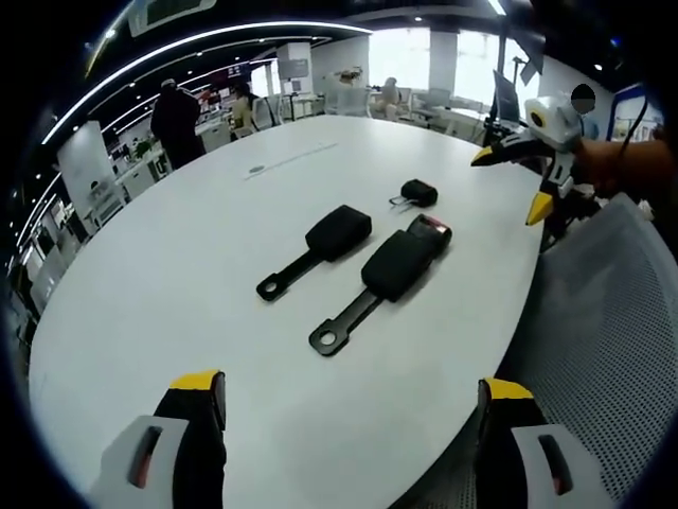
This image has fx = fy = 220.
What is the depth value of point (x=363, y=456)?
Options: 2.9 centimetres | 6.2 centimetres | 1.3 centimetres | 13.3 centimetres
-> 13.3 centimetres
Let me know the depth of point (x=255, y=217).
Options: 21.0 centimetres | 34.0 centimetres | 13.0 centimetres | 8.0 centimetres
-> 34.0 centimetres
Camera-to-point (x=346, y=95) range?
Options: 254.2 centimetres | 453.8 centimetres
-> 254.2 centimetres
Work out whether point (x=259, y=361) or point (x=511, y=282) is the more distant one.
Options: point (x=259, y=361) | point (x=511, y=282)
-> point (x=511, y=282)
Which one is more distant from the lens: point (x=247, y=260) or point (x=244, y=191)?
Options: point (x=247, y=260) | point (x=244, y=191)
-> point (x=244, y=191)
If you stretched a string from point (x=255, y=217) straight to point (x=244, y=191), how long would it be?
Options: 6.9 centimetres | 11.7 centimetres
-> 11.7 centimetres
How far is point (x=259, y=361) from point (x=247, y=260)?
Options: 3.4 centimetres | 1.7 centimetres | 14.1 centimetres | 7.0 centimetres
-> 14.1 centimetres
